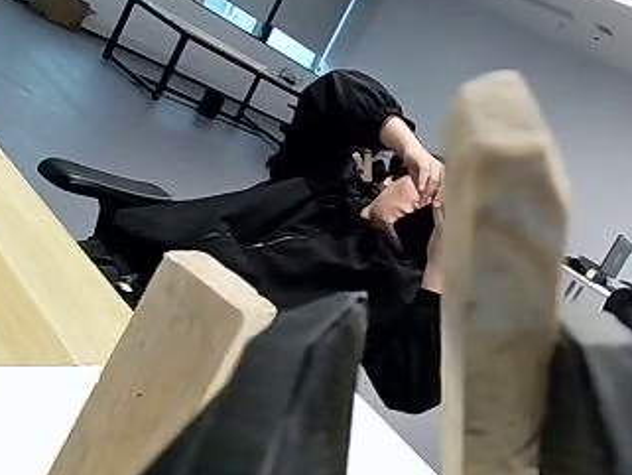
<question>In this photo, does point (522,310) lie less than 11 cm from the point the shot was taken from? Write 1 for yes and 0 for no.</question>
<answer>1</answer>
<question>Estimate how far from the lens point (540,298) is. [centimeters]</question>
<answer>7.3 cm</answer>
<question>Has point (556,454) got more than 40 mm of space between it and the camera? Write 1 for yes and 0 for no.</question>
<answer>1</answer>
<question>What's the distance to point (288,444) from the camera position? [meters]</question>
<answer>0.063 m</answer>
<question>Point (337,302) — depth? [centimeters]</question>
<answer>8.6 cm</answer>
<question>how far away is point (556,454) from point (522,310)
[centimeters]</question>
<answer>1.9 cm</answer>
